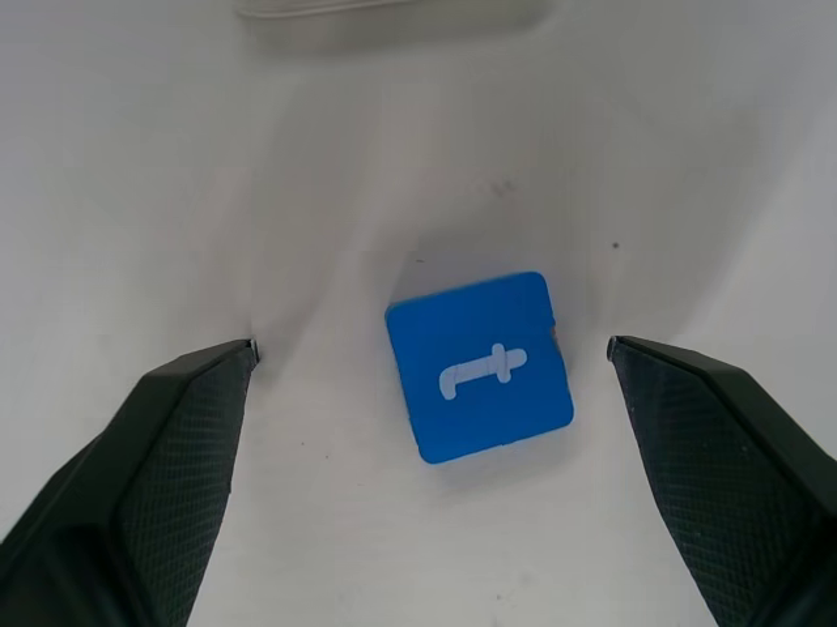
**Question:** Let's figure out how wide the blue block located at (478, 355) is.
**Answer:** roughly 3.1 cm

